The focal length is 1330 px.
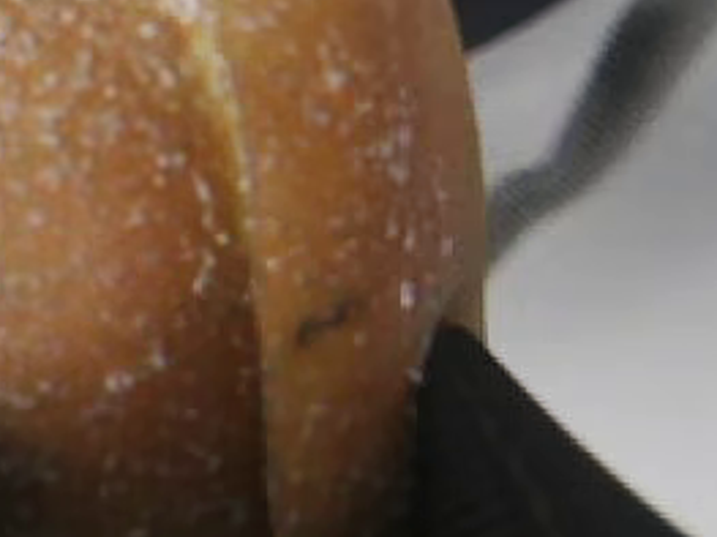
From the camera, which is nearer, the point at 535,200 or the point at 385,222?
the point at 385,222

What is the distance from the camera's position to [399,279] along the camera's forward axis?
4.15 inches

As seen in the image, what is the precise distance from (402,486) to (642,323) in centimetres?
27.5

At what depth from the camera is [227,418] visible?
0.102 m

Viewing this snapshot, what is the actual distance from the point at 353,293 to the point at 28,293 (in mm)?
24

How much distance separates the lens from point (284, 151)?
98 millimetres

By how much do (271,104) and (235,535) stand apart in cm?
3.4

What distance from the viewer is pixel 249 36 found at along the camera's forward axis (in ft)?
0.317

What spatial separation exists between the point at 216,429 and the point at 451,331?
25 millimetres

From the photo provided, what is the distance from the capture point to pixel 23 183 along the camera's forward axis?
0.098m

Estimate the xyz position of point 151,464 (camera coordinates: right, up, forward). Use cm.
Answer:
(-1.6, -1.5, 10.2)

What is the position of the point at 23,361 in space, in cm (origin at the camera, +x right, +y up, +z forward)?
(-2.5, -0.7, 10.0)

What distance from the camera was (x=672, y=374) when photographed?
37.6 centimetres

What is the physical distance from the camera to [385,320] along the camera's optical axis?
0.105 meters

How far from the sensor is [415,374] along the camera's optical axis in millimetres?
110

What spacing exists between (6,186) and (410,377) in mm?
35

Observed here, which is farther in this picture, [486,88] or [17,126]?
[486,88]

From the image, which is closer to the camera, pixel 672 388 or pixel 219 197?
pixel 219 197

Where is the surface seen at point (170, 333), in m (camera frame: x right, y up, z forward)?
(-0.014, -0.005, 0.099)

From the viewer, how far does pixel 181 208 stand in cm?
9.6

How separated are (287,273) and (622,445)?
0.289m
